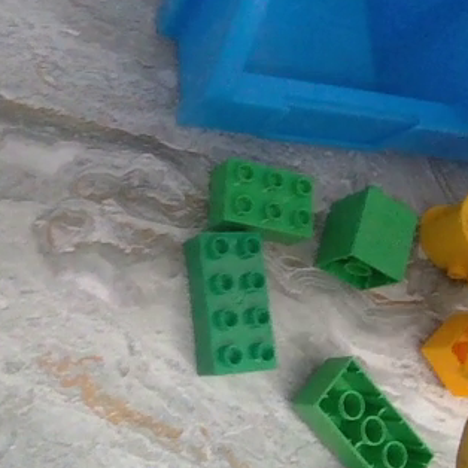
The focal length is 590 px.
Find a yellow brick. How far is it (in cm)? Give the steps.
Location: (443, 351)
Edges: (445, 322), (462, 396)
Size in pixels = √((462 - 445)² + (396 - 322)²) = 76 px
Actual size ≈ 3.9 cm
Distance = focal length · actual size / size in pixels = 590 · 3.9 / 76 = 30.3 cm
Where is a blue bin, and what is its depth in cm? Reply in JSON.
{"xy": [374, 11], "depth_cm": 34.9}
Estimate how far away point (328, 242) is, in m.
0.301
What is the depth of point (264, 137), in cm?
29.1
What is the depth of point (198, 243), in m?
0.266
